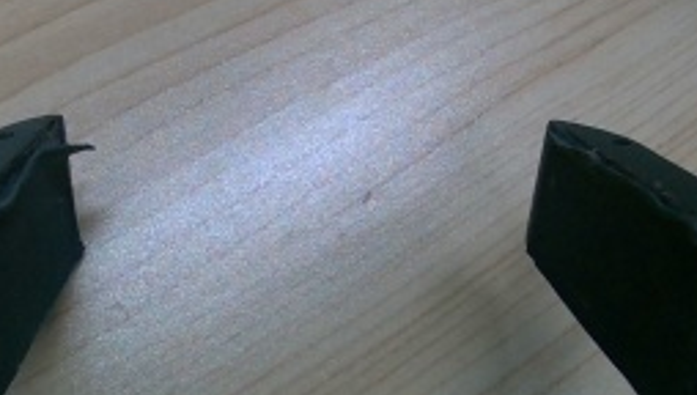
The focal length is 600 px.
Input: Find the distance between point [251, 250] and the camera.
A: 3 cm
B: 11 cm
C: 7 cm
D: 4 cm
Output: B
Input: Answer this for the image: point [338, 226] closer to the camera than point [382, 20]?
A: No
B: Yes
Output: B
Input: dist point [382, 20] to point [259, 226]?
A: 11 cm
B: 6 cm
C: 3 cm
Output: B
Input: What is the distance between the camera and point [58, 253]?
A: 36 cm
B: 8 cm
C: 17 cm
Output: B
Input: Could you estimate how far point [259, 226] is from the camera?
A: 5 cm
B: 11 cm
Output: B
